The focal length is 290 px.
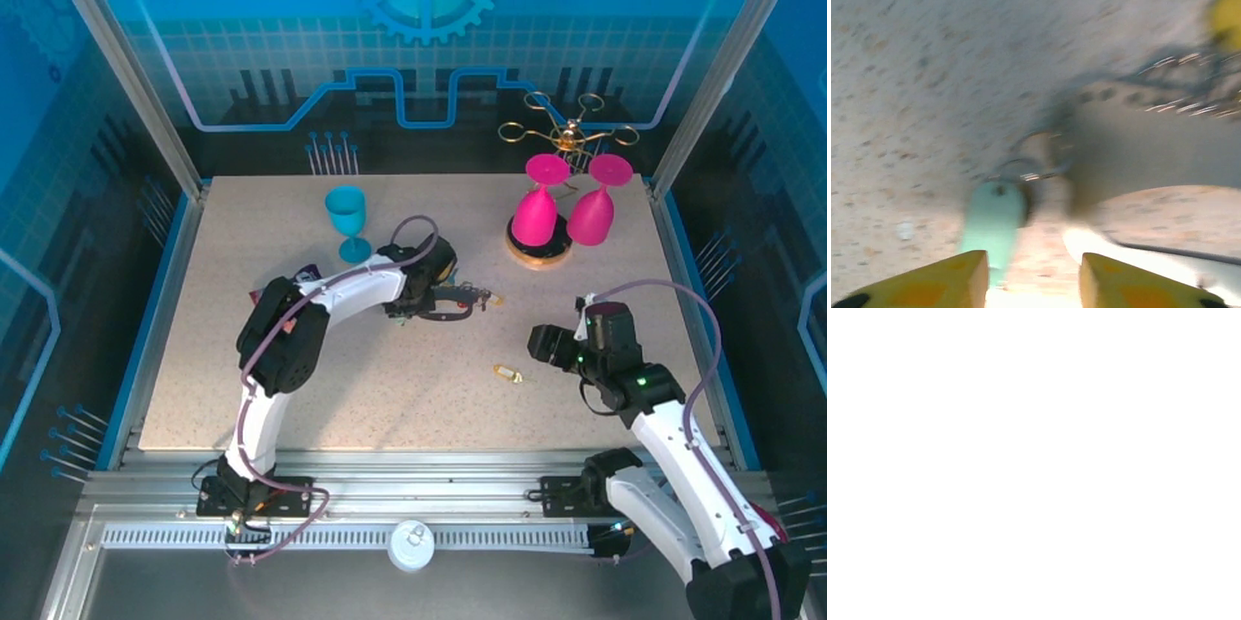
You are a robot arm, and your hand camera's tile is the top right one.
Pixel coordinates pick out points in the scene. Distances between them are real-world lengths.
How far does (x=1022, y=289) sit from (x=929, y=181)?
6.1 centimetres

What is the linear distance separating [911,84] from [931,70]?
0.01m

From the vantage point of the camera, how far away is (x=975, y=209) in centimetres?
12.1

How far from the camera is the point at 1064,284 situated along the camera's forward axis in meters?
0.12

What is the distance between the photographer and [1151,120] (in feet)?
0.39

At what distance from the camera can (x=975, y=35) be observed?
11.5 cm

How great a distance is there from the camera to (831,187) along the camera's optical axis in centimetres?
12.1

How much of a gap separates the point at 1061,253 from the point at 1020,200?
29 mm

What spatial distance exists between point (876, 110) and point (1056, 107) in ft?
0.24

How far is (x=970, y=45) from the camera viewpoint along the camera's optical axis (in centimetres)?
11.6

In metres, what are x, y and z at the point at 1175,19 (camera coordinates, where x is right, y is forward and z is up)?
(0.055, 0.115, 0.052)

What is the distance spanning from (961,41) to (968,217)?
0.07 meters

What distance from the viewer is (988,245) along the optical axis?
0.12 m

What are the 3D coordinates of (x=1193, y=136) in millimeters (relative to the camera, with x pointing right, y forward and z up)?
(64, 119, 7)

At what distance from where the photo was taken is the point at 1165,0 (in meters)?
0.11

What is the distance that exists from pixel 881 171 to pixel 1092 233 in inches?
3.66

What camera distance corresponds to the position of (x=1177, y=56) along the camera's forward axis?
0.12 m

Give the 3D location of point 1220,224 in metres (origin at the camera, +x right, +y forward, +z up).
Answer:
(0.077, 0.122, -0.029)
